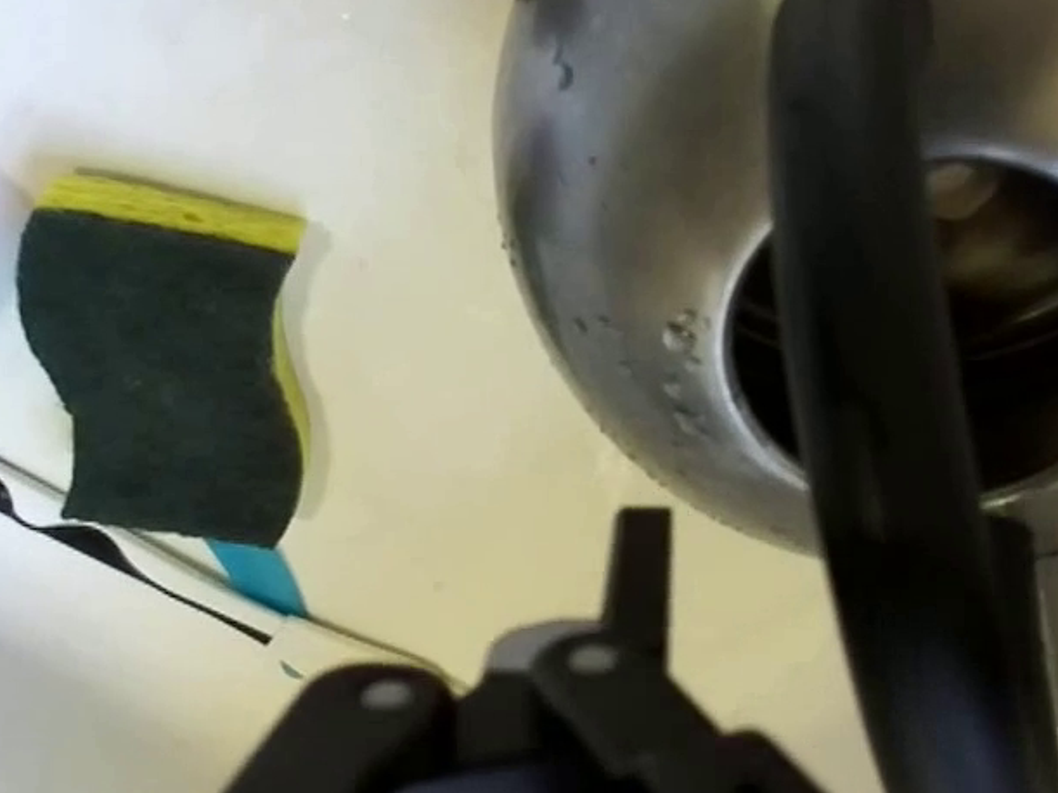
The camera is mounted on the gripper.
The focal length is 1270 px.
Q: which one closer to camera, the sponge or the dark arched handle? Answer in JSON.
A: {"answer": "dark arched handle"}
Q: Could you tell me whether the sponge would fit into a gap 10 cm wide? Answer in JSON.
A: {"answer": true}
Q: How long would a straight line from the sponge at (x=154, y=267) to the dark arched handle at (x=941, y=634) be? Answer in cm. Answer in JSON.
A: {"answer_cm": 28.9}
